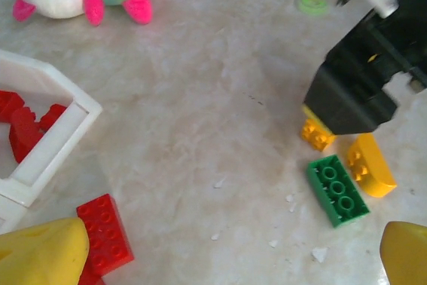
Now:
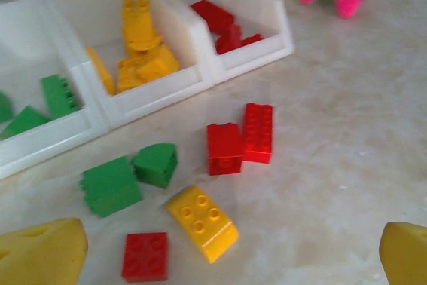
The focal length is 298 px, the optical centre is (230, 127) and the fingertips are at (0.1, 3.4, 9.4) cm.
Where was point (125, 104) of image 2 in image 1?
out of view
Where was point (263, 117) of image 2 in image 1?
[102, 217]
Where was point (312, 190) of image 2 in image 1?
[188, 261]
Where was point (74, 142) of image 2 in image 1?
out of view
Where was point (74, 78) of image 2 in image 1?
out of view
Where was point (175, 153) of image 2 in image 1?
out of view
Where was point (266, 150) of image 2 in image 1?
[120, 256]
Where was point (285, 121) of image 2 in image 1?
[132, 193]
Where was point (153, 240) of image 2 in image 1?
out of view
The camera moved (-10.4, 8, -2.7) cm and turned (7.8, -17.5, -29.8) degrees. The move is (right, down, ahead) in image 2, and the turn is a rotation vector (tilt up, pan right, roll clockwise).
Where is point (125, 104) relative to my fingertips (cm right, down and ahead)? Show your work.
In image 1: out of view, so can't triangulate
Depth ≈ 28.7 cm
Right of the camera = (x - centre x) × depth / focal length = (125 - 230) × 28.7 / 298 = -10.1 cm
Down from the camera = (y - centre y) × depth / focal length = (104 - 127) × 28.7 / 298 = -2.2 cm
From the fingertips = (right, down, depth) - fingertips = (-10.1, -2.2, 28.7) - (0.1, 3.4, 9.4) = (-10.2, -5.6, 19.3) cm
Between the fingers? no
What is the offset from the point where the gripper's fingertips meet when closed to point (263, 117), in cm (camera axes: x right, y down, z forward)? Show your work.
In image 1: (102, 217)
Lens distortion: small
Without the rotation = (102, 217) rotated by (-7.8, 17.5, 29.8) degrees = (159, 201)
Disparity in x = 159 - 263 = -104 px
Pixels from centre = 159 - 230 = -71 px
Depth = (focal length × move right - pixels from centre × move ahead) / disparity = (298 × (-10.4) - (-71) × (-2.7)) / (-104) = (-3099.2 - 191.7) / (-104) = -3290.9 / (-104) = 31.6 cm
Right of the camera = (x - centre x) × depth / focal length = (263 - 230) × 31.6 / 298 = 3.5 cm
Down from the camera = (y - centre y) × depth / focal length = (117 - 127) × 31.6 / 298 = -1.1 cm
From the fingertips = (right, down, depth) - fingertips = (3.5, -1.1, 31.6) - (0.1, 3.4, 9.4) = (3.4, -4.5, 22.2) cm
Between the fingers? no
